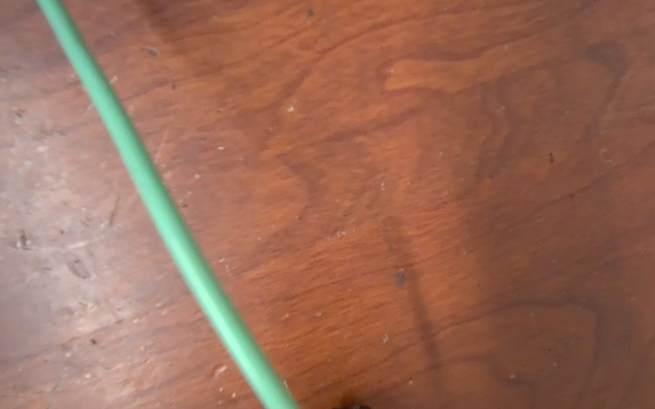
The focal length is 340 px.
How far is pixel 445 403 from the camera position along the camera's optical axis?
97mm

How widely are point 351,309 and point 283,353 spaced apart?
22mm

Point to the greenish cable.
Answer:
(179, 243)

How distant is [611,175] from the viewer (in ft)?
0.33

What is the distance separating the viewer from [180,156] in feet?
0.29

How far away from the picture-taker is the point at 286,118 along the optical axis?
9.2 centimetres

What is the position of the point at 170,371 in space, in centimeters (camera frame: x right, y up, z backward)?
(-4.1, -4.2, -9.0)

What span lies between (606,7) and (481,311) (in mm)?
94

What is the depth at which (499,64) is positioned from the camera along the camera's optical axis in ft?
0.32

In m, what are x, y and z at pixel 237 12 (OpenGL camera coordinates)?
(-0.022, 0.045, -0.091)

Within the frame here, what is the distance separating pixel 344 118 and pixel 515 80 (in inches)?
2.04

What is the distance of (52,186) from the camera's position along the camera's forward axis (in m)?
0.09

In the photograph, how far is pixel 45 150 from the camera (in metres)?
0.09

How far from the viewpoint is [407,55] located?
95 millimetres

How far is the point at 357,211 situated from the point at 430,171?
0.078 feet
